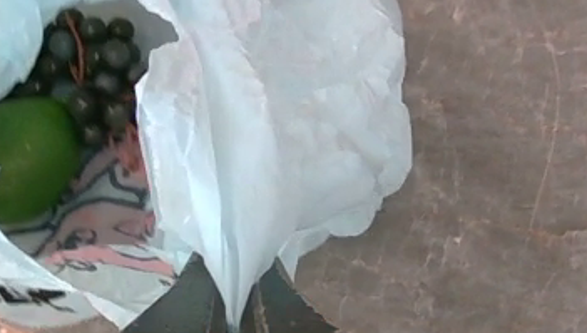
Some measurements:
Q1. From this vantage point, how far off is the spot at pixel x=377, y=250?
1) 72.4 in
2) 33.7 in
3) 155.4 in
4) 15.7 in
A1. 4)

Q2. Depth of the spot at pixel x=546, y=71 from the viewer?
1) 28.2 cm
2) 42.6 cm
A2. 2)

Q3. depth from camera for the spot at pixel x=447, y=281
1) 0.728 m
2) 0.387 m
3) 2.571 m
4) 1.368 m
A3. 2)

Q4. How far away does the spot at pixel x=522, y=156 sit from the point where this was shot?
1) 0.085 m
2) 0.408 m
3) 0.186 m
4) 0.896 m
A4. 2)

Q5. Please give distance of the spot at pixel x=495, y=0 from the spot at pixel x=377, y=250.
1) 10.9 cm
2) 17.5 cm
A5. 2)

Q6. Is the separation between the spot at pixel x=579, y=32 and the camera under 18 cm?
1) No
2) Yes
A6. 1)

